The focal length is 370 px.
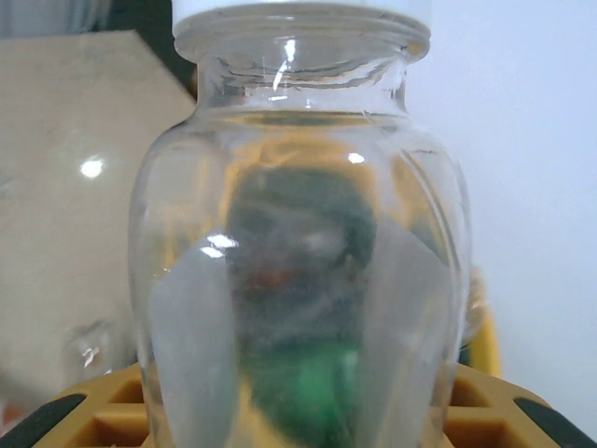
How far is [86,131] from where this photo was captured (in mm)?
543

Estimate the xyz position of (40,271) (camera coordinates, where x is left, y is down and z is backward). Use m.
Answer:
(0.295, 0.057, -0.420)

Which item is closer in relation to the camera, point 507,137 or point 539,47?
point 539,47

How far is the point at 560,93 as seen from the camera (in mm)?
413

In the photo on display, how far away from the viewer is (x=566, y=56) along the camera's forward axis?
39.7 cm

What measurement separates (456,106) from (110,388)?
51.0cm

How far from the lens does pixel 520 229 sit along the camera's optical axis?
0.497 meters

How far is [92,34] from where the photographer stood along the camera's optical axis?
2.116 feet

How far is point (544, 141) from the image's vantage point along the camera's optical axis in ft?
1.446

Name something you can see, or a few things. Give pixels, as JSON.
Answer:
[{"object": "white cap", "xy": [300, 6]}]

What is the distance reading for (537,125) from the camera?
43.7cm

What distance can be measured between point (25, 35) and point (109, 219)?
0.402 m

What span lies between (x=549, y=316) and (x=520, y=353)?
0.083 metres

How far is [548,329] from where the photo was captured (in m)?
0.530

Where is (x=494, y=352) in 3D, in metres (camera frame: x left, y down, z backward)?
(-0.163, 0.107, -0.299)

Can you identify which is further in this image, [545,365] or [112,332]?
[545,365]

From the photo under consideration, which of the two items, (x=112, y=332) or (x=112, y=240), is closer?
(x=112, y=332)

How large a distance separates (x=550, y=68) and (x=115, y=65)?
2.139ft
